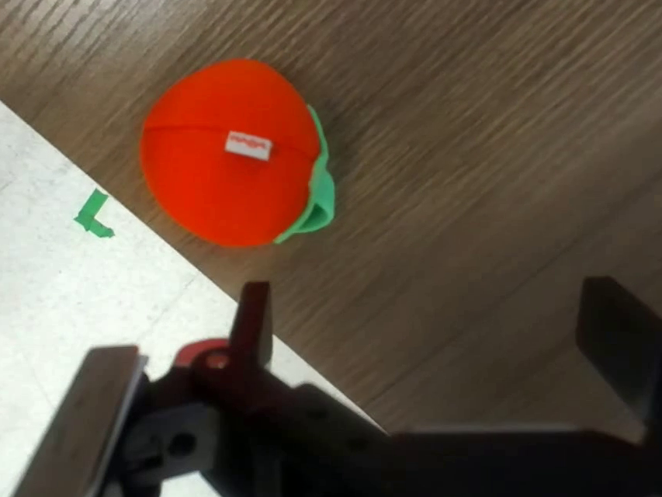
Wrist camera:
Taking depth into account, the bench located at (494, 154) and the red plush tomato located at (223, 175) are 3.8 inches apart.
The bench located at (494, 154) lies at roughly 7.6 inches from the camera.
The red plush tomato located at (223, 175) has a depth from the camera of 5.8 inches.
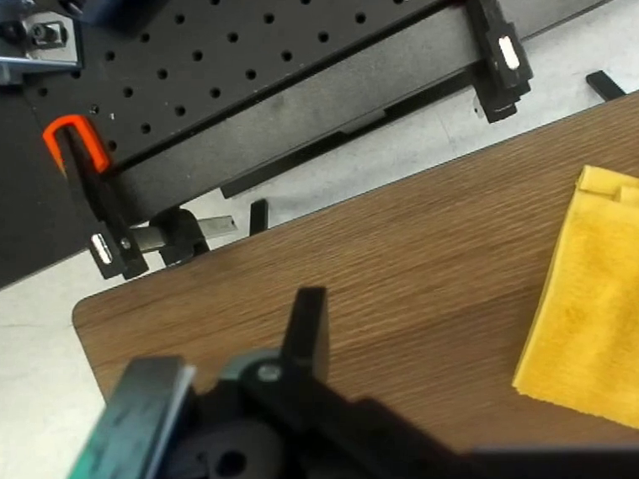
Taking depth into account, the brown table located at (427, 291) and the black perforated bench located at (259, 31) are 8.7 inches apart.
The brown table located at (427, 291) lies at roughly 18.4 inches from the camera.
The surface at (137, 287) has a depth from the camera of 19.9 inches.
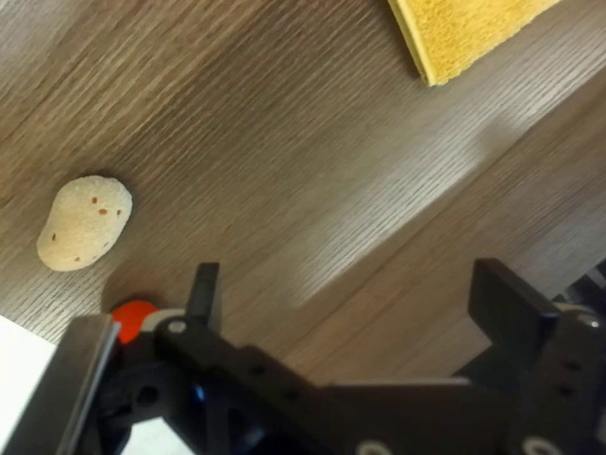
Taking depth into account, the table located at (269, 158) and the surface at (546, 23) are 7.3 inches apart.
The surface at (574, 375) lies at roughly 3.7 inches from the camera.
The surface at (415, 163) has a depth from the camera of 12.4 inches.
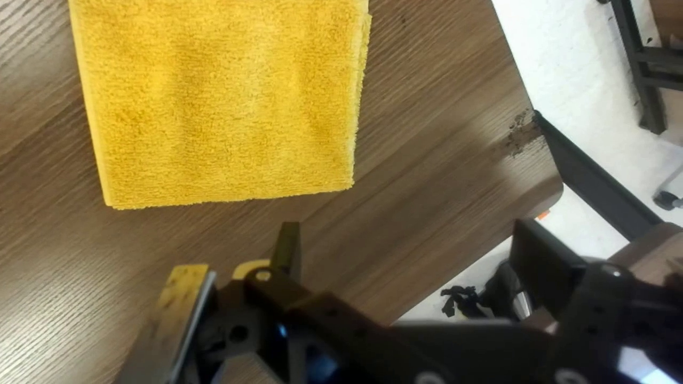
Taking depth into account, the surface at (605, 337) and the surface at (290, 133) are 9.6 inches apart.
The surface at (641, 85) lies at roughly 47.6 inches from the camera.
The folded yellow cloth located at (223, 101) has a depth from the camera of 10.8 inches.
